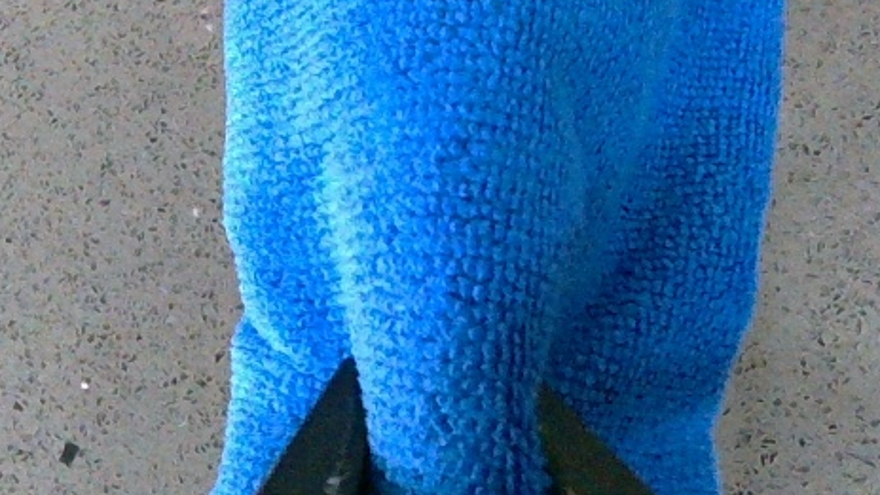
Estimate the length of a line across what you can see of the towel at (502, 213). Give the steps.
Real span ≈ 8.4 cm
Edges: (225, 197), (763, 228)
Apparent span = sqrt((763 - 225)^2 + (228 - 197)^2) = 539 px
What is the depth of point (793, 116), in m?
0.243
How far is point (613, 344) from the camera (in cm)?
10.5
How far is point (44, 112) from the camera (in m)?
0.286
